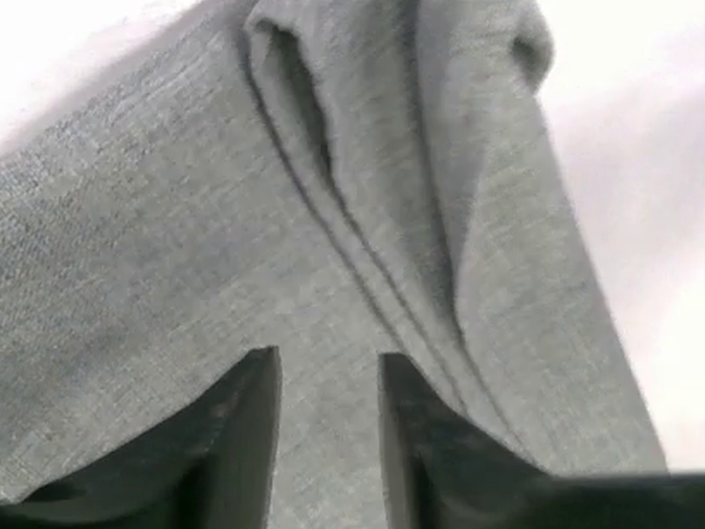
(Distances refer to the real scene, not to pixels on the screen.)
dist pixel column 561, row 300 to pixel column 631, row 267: 41 mm
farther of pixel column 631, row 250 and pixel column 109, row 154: pixel column 631, row 250
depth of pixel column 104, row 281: 170 mm
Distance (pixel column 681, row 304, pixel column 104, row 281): 220 mm
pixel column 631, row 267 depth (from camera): 252 mm
